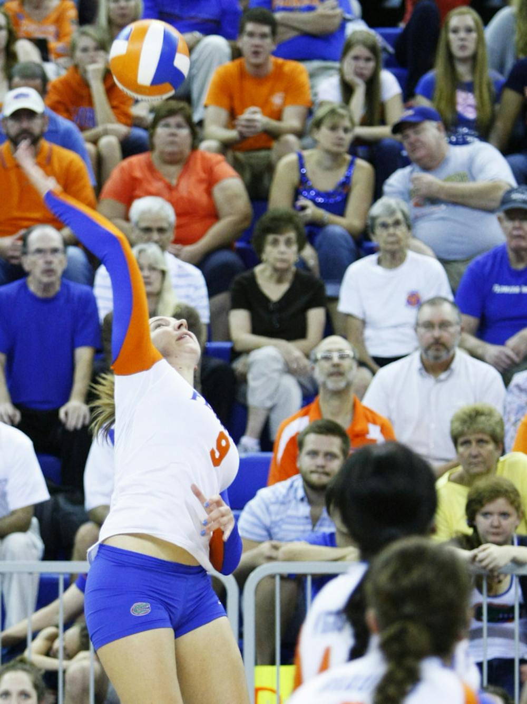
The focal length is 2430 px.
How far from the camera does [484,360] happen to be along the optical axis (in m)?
14.8

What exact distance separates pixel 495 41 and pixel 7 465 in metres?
10.1

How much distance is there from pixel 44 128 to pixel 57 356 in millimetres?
2399

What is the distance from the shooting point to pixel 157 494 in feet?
24.4

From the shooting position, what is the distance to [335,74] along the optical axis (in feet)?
66.5

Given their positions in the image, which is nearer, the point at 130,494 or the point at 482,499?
the point at 130,494

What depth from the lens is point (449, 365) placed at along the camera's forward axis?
1400 cm

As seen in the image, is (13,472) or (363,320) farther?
(363,320)

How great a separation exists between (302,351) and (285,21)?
6416mm

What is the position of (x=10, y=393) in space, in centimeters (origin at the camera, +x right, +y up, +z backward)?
(-150, -25, -1447)

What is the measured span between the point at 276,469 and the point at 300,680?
7973 mm

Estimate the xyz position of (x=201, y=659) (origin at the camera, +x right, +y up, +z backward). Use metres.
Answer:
(-0.19, -0.94, -7.41)

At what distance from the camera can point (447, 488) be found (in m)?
11.8

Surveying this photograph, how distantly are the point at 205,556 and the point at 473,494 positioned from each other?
3.37 metres

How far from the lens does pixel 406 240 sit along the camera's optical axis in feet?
51.0

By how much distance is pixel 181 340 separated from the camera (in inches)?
320

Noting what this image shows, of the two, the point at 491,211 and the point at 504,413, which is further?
the point at 491,211

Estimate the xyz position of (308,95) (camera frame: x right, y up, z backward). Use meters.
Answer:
(0.35, 1.99, -18.87)

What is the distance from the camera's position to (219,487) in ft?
25.7

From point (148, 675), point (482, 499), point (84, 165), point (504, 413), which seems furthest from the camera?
point (84, 165)

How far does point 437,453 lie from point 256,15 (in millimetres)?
5942

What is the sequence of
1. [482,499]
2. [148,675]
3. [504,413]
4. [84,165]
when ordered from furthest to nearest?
[84,165] → [504,413] → [482,499] → [148,675]

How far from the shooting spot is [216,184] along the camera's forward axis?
55.4 feet
